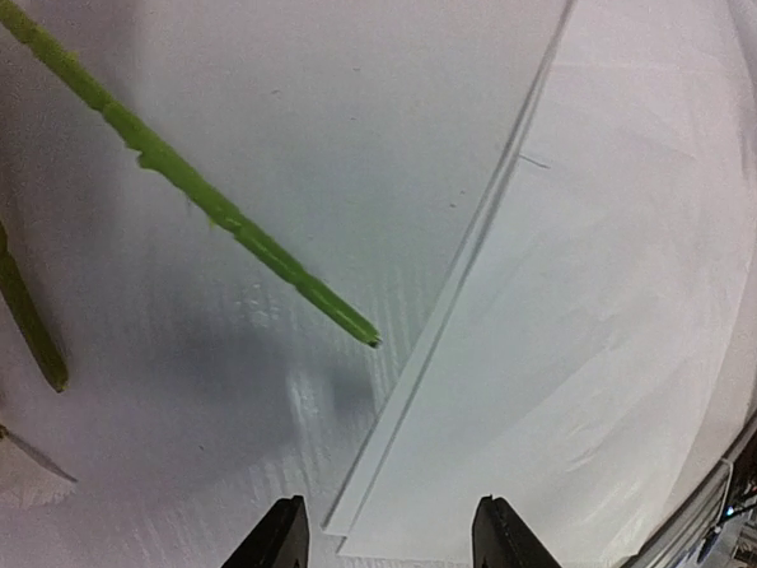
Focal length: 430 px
Q: In the image seen by the wrist camera, must the arm shift upward or downward to aim at the green stem @ x=243, y=228?
A: Go up to aim at the green stem @ x=243, y=228.
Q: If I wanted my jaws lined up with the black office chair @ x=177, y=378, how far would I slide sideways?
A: I can't spot any black office chair.
